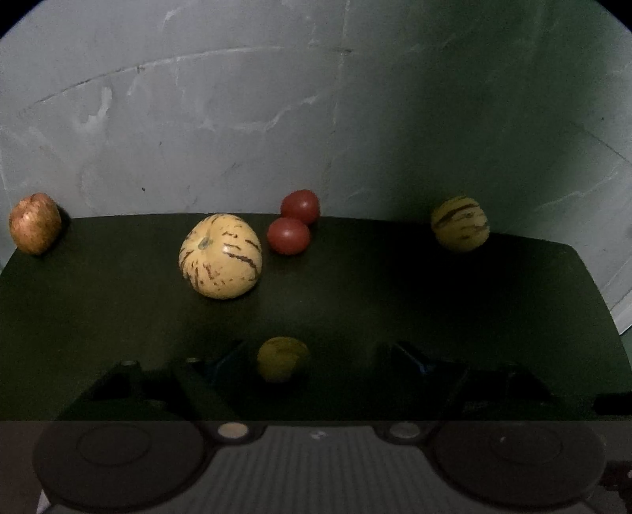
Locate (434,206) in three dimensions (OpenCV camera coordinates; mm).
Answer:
(107, -63, 256)

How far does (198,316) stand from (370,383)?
11.9cm

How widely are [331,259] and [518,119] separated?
0.203 meters

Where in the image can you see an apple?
[34, 222]

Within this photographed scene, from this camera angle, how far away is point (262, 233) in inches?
9.37

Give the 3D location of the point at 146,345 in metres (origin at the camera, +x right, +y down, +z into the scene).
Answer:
(-0.114, 0.047, 0.164)

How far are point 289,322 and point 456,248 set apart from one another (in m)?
0.143

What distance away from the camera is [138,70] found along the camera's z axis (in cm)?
14.4

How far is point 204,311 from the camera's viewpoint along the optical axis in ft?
0.611

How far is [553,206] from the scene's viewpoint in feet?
0.813

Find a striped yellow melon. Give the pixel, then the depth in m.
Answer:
(220, 256), 0.159 m

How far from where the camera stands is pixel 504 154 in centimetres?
20.7

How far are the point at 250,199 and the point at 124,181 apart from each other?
0.409 feet

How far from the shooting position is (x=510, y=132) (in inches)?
7.47

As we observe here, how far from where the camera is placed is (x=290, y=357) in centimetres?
14.6

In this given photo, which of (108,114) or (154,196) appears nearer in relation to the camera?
(108,114)

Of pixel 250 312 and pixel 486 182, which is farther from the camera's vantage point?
pixel 486 182

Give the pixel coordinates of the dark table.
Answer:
[356, 301]

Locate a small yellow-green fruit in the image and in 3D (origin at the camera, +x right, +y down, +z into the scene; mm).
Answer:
[281,358], at (-20, 43, 145)

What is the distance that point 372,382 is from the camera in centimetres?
16.5

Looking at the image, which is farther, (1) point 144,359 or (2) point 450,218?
(2) point 450,218
